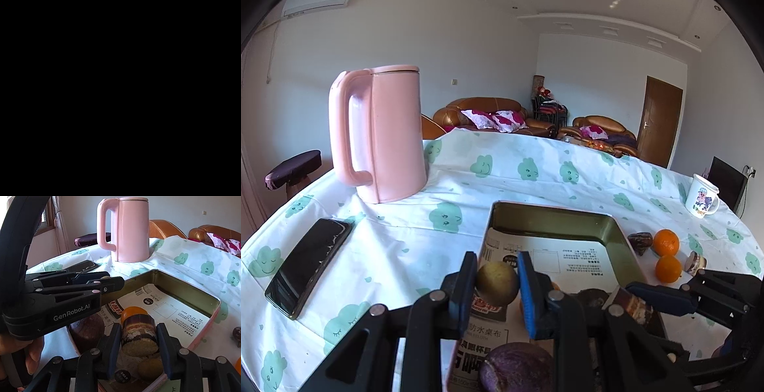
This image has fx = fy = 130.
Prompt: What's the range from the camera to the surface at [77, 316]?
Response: Approximately 96 mm.

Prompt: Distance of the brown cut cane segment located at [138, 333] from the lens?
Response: Approximately 103 mm.

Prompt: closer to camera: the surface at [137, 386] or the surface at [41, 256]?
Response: The surface at [137, 386].

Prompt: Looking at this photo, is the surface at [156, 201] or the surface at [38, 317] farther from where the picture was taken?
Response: The surface at [156, 201].

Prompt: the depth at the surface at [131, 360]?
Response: Approximately 148 mm.

